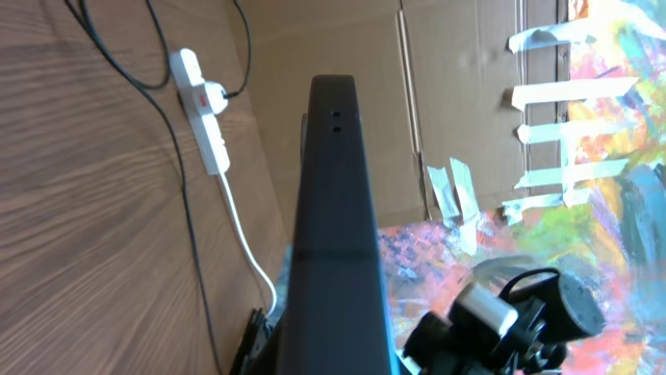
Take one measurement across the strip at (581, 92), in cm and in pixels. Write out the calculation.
True size ≈ 32.5 cm
Opposite edges: (513, 99), (631, 87)
Size in the image = sqrt((631 - 513)^2 + (99 - 87)^2) = 119 px
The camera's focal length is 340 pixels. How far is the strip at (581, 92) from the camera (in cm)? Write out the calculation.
Distance from the camera = focal length * true size / size in the image = 340 * 32.5 / 119 = 92.9 cm
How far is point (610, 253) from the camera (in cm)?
108.4
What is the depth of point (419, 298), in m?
1.15
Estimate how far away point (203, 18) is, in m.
0.70
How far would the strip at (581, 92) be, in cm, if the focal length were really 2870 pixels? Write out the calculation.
Distance from the camera = focal length * true size / size in the image = 2870 * 32.5 / 119 = 783.8 cm
